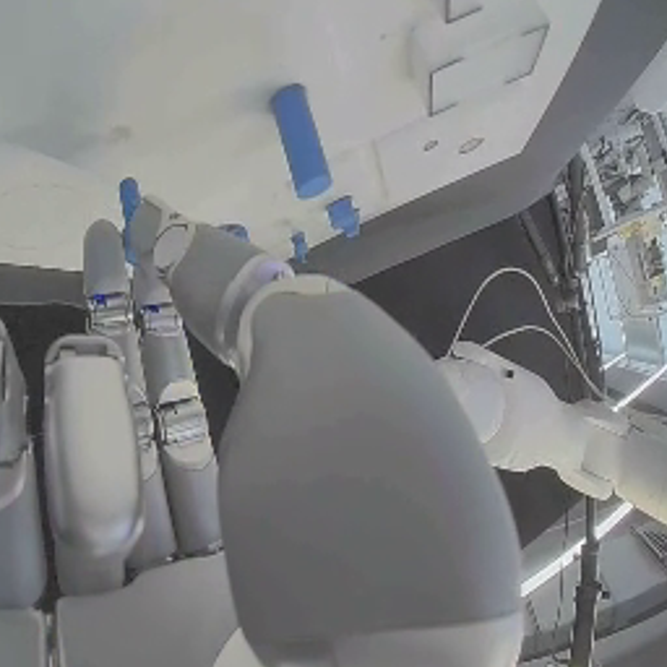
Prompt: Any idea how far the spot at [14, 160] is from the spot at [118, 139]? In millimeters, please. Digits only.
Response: 52

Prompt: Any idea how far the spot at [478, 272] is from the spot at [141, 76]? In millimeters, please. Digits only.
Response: 790

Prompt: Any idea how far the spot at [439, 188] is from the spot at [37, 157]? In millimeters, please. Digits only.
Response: 390

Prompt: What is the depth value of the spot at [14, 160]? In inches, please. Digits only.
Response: 4.2

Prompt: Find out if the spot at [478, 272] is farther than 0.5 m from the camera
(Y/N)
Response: Y

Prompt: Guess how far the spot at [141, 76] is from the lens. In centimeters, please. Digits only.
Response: 10.9

